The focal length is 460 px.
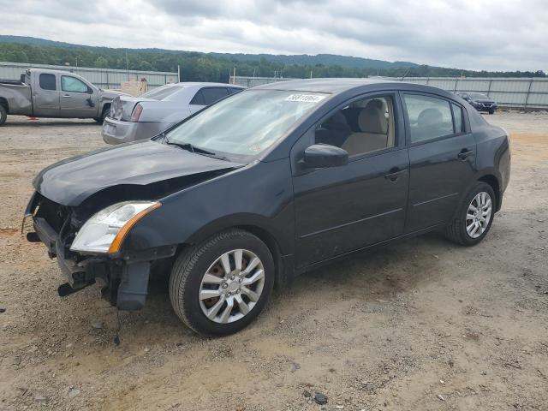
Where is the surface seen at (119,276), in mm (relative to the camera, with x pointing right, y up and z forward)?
(-914, -423, 2707)

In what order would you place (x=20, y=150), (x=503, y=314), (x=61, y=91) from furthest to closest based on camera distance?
(x=61, y=91) → (x=20, y=150) → (x=503, y=314)

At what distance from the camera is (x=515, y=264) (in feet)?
14.6

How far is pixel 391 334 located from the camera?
3.16m

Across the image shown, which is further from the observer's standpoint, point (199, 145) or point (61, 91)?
point (61, 91)

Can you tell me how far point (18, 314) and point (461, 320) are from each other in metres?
3.19

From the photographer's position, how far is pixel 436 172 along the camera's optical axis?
4113mm

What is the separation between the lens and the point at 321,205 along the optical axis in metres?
3.34

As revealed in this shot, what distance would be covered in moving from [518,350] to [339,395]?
1336 millimetres

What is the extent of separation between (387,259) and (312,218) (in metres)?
1.49

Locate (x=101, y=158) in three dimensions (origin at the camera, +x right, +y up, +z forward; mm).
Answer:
(-1317, 356, 3492)

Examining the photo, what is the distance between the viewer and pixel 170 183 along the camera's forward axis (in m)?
2.88

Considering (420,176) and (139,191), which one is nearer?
(139,191)

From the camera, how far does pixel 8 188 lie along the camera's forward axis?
6492 millimetres

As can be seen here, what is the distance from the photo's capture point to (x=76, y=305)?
339cm

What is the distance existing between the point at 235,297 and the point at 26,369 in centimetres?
129

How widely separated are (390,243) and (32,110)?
43.9 feet

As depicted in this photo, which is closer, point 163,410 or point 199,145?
point 163,410

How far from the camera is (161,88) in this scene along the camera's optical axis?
401 inches

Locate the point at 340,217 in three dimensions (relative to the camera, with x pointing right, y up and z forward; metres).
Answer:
(0.50, -0.09, 3.48)

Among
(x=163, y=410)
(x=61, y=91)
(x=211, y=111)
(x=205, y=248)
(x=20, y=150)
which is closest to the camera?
(x=163, y=410)

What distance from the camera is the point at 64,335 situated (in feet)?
9.88

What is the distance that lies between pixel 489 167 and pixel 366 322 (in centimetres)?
239
